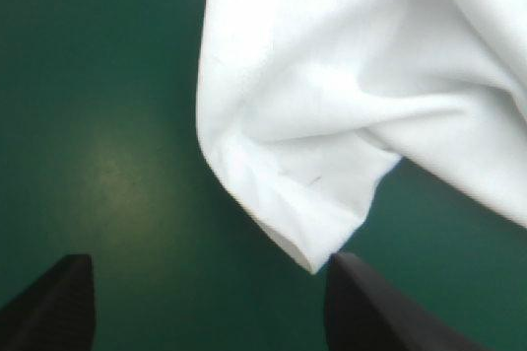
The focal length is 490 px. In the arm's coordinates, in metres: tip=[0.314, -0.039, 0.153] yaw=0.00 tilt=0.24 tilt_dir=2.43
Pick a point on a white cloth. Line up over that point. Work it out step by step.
White cloth: at (351, 60)
Where the gripper would land: (243, 207)
Error right in the image ≈ 0.038 m
Error up in the image ≈ 0.053 m
Image right, in the arm's axes = (cos(yaw), sin(yaw)) = (cos(0.00), sin(0.00)) = (1.000, 0.000)
Image up, in the arm's axes = (-sin(yaw), cos(yaw)) = (0.000, 1.000)
Move = error right * image right + error up * image up = 0.038 * (1.000, 0.000) + 0.053 * (0.000, 1.000) = (0.038, 0.053) m
Target = tip + move = (0.314, -0.039) + (0.038, 0.053) = (0.352, 0.014) m
Length of the move = sqrt(0.038^2 + 0.053^2) = 0.065 m
Lined up already (within 0.02 m)? 0.065 >= 0.02, so no
